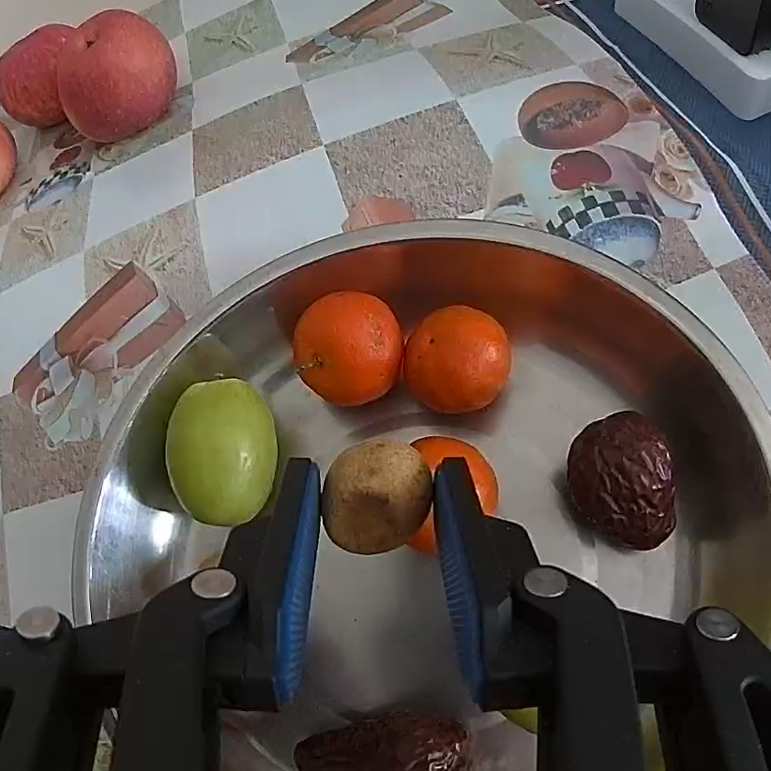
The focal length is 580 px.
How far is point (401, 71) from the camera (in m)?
0.28
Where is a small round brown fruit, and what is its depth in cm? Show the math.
Pixel: (380, 489)
Edges: (376, 440), (376, 553)
Apparent span = 553 - 440 = 113 px
Real span ≈ 2.4 cm
Depth = focal length × real span / apparent span = 580 × 2.4 / 113 = 12.3 cm
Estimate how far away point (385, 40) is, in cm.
30.7
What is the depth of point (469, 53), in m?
0.27
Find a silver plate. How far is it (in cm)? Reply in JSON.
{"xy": [604, 340], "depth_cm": 18.7}
